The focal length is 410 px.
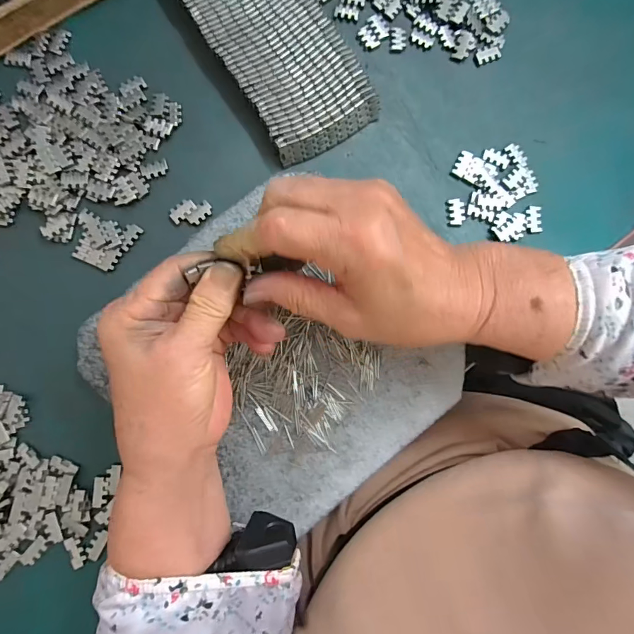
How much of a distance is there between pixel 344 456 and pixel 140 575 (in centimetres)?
13.6

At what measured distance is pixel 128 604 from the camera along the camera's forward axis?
0.21m

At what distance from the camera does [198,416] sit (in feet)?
0.68

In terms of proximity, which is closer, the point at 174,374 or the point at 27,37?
the point at 174,374

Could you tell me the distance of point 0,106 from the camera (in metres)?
0.30

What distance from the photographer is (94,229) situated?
29.1 cm

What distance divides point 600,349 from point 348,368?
146mm

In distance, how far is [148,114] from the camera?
0.30 m

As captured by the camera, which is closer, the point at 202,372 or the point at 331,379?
the point at 202,372

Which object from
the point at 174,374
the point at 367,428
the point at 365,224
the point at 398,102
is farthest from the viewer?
the point at 398,102

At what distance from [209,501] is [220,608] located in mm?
53

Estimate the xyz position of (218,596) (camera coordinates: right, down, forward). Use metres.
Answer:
(-0.053, 0.148, 0.221)

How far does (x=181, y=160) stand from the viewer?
303 millimetres

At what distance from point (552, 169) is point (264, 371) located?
27.3 centimetres

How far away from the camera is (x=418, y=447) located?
1.093 feet

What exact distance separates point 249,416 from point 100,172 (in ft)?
0.69

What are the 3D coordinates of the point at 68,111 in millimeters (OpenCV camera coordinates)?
(-188, -156, 298)

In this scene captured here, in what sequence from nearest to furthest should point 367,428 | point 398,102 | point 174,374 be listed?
point 174,374 < point 367,428 < point 398,102

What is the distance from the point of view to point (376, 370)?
0.29 m

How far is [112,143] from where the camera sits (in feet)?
0.97

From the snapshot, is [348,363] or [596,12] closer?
[348,363]

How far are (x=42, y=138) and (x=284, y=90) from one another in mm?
185

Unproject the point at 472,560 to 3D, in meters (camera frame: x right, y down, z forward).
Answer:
(0.079, 0.123, 0.214)
